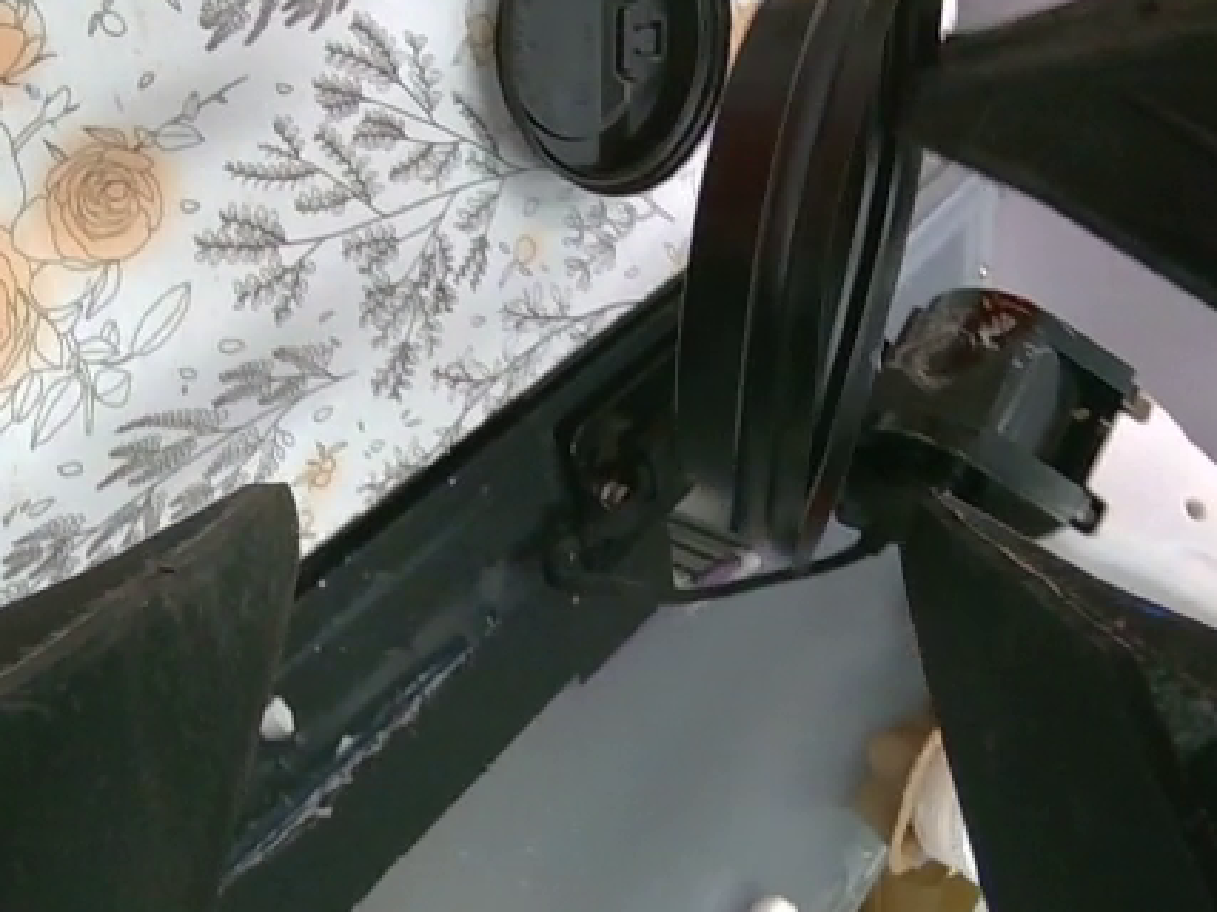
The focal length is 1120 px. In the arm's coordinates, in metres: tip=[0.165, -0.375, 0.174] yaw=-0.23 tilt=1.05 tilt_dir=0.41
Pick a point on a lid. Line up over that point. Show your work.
Lid: pixel (617, 24)
Spot straight below the gripper: (17, 327)
Offset right in the image ≈ 0.186 m
Offset up in the image ≈ 0.058 m
Image right, in the arm's axes = (cos(yaw), sin(yaw)) = (cos(-0.23), sin(-0.23)) = (0.974, -0.228)
Image up, in the arm's axes = (-sin(yaw), cos(yaw)) = (0.228, 0.974)
Move = offset right × image right + offset up × image up = 0.186 × (0.974, -0.228) + 0.058 × (0.228, 0.974) = (0.194, 0.014) m
Goal = tip + move = (0.165, -0.375) + (0.194, 0.014) = (0.359, -0.361) m
Length of the move = √(0.194² + 0.014²) = 0.195 m
Already lined up (within 0.02 m)? 0.195 ≥ 0.02, so no
